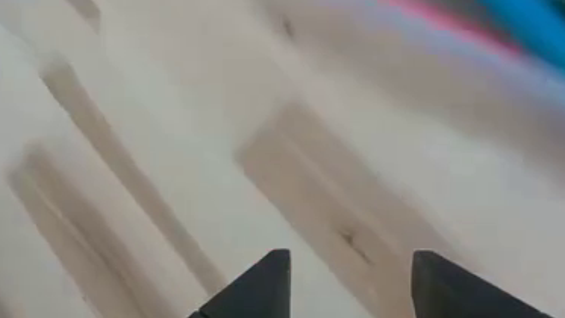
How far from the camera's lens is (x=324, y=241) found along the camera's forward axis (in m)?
0.197

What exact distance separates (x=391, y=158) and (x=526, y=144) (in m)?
0.051

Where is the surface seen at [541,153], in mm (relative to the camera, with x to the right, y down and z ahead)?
(99, -2, 183)

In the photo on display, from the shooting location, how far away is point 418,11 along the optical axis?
20.9 cm

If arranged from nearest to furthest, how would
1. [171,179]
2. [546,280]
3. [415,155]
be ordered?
[546,280] < [415,155] < [171,179]

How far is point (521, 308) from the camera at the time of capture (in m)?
0.075

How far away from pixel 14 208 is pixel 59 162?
0.102ft

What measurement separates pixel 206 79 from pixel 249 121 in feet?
0.098

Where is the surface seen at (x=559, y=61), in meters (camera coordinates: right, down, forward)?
(0.108, -0.038, 0.188)

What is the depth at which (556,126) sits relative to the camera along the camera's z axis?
0.184m

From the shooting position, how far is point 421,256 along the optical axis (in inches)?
4.00

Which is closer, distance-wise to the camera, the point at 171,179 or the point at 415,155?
the point at 415,155

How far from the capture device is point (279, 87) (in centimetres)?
21.8

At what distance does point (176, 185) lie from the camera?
0.220m

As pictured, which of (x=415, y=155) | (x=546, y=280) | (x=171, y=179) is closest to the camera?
(x=546, y=280)

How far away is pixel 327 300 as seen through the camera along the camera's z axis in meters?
0.191

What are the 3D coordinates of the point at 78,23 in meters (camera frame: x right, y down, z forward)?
(-0.102, -0.067, 0.255)

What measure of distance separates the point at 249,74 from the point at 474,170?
10.5 centimetres

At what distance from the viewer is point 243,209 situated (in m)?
0.209

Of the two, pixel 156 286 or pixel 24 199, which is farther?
pixel 24 199

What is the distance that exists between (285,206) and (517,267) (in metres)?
0.092

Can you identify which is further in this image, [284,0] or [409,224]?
[284,0]

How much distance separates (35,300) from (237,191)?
10.6cm
